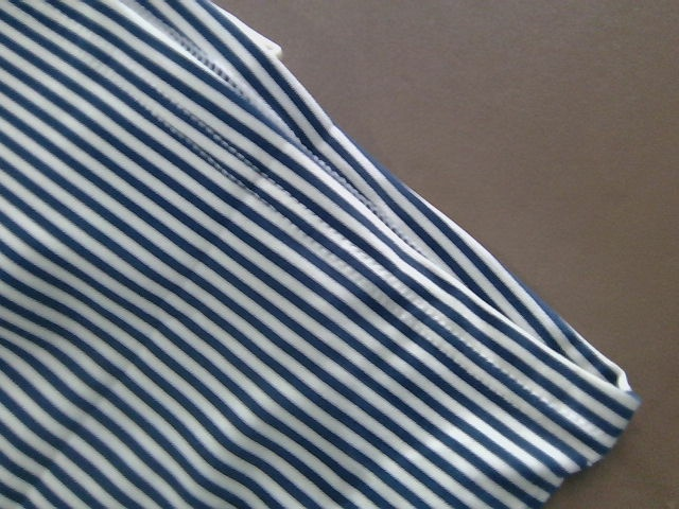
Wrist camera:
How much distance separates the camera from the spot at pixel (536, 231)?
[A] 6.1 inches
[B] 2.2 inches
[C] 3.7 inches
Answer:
[A] 6.1 inches
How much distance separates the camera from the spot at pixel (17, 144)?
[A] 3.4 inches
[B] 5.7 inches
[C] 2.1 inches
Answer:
[B] 5.7 inches
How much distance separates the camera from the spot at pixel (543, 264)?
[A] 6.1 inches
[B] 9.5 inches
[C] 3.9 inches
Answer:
[A] 6.1 inches
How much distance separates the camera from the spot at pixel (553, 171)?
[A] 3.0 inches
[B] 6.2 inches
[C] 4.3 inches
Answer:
[B] 6.2 inches
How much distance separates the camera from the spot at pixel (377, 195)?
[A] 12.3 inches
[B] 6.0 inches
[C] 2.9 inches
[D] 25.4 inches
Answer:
[B] 6.0 inches
